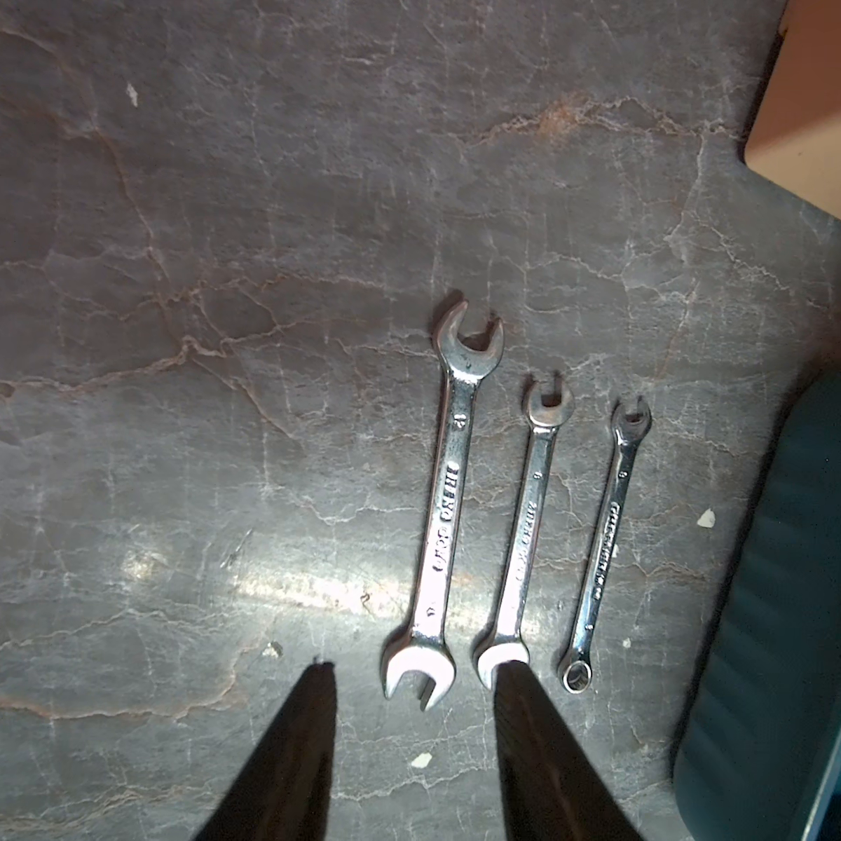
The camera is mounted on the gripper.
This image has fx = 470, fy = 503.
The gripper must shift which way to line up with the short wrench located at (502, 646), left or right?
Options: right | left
right
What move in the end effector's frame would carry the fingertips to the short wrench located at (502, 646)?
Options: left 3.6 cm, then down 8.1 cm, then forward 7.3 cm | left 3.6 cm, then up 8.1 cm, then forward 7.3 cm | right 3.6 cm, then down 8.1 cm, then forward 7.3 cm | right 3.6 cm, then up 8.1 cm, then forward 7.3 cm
right 3.6 cm, then down 8.1 cm, then forward 7.3 cm
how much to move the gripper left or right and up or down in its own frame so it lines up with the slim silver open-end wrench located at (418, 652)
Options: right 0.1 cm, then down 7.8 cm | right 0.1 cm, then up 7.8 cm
right 0.1 cm, then down 7.8 cm
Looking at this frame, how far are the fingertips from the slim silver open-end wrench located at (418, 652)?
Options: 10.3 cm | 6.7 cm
10.3 cm
